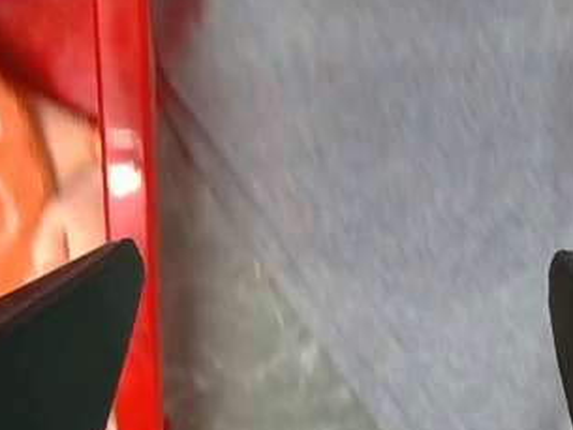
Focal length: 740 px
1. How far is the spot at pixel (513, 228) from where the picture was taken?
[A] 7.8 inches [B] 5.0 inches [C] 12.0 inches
C
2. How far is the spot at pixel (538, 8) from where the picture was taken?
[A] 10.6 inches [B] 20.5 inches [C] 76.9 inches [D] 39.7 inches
A
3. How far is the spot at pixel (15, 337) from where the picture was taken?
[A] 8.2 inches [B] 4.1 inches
B
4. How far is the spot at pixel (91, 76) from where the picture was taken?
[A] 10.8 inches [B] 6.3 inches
A
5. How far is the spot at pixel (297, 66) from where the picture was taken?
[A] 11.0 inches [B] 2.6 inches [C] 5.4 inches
A
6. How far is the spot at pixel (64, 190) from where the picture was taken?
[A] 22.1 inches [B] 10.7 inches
B
